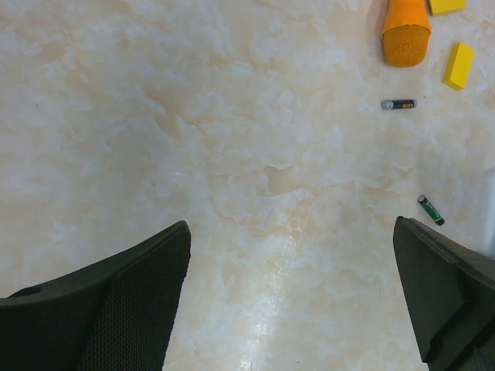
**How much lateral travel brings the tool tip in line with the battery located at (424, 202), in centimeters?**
Should be 14.6 cm right.

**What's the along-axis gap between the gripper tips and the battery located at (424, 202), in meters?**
Roughly 0.156 m.

